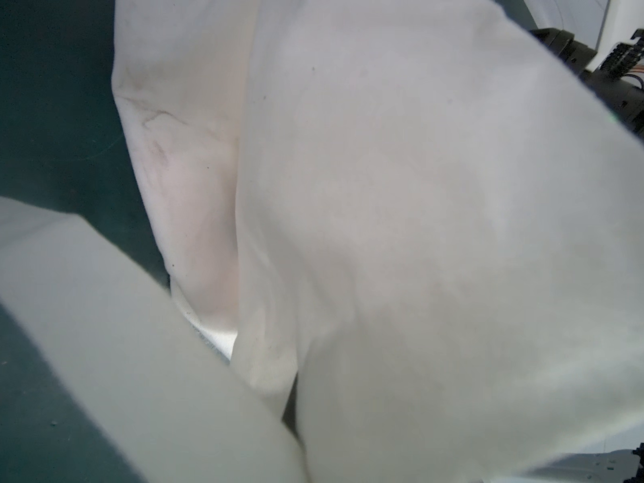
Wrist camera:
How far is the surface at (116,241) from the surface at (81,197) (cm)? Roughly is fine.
3 centimeters
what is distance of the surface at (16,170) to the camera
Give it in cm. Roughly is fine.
15 centimeters
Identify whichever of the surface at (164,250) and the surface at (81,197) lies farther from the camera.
the surface at (164,250)
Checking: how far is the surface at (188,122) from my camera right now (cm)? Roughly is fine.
19 centimeters
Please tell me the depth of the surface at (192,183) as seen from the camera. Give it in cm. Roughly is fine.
20 centimeters
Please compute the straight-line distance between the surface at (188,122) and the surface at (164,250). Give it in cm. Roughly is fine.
9 centimeters
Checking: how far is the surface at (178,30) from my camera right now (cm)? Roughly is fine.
17 centimeters
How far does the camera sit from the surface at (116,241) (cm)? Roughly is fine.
19 centimeters
